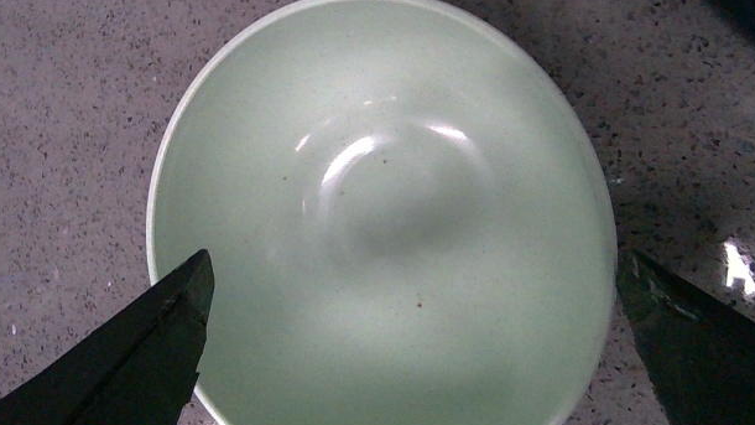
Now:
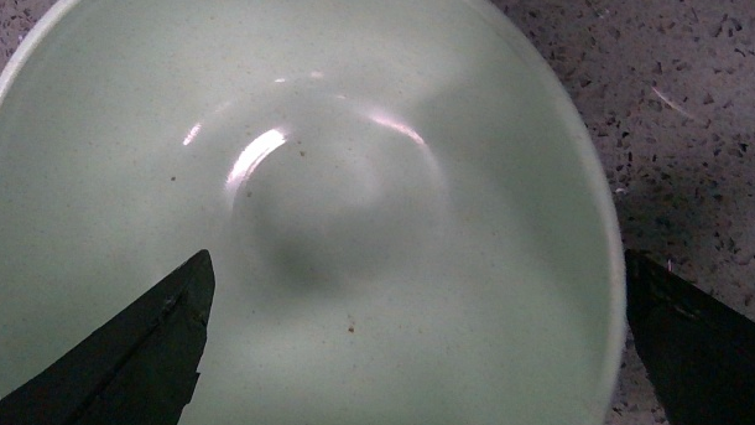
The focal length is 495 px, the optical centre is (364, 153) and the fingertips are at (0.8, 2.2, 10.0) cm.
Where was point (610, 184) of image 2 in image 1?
[605, 175]
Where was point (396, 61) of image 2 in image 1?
[448, 83]
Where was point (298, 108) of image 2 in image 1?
[382, 124]
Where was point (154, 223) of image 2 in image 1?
[269, 212]
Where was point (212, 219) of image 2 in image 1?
[313, 212]
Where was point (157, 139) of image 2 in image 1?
[276, 146]
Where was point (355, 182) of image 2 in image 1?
[426, 183]
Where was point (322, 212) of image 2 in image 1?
[398, 207]
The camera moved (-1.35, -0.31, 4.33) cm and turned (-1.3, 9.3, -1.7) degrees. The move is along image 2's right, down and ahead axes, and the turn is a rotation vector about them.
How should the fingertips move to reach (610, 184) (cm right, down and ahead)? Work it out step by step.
In image 1: (605, 175)
Lens distortion: small
With the camera's turn undone = (605, 175) rotated by (1.3, -9.3, 1.7) degrees = (511, 168)
Shift in x = 511 − 610 = -99 px
Pixels from centre = 511 − 364 = 147 px
Depth = (focal length × move right − pixels from centre × move ahead) / shift = (495 × (-1.35) − 147 × 4.33) / (-99) = (-668.25 − 636.51) / (-99) = -1304.76 / (-99) = 13.2 cm
Right of the camera = (x − centre x) × depth / focal length = (610 − 364) × 13.2 / 495 = 6.6 cm
Down from the camera = (y − centre y) × depth / focal length = (184 − 153) × 13.2 / 495 = 0.8 cm
From the fingertips = (right, down, depth) − fingertips = (6.6, 0.8, 13.2) − (0.8, 2.2, 10.0) = (5.8, -1.4, 3.2) cm
Is that point where the fingertips would close? no
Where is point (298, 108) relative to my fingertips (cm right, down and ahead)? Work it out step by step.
In image 1: (382, 124)
Lens distortion: too large to triangulate
Depth ≈ 13.6 cm
Right of the camera = (x − centre x) × depth / focal length = (298 − 364) × 13.6 / 495 = -1.8 cm
Down from the camera = (y − centre y) × depth / focal length = (108 − 153) × 13.6 / 495 = -1.2 cm
From the fingertips = (right, down, depth) − fingertips = (-1.8, -1.2, 13.6) − (0.8, 2.2, 10.0) = (-2.6, -3.4, 3.6) cm
Is that point where the fingertips would close? no
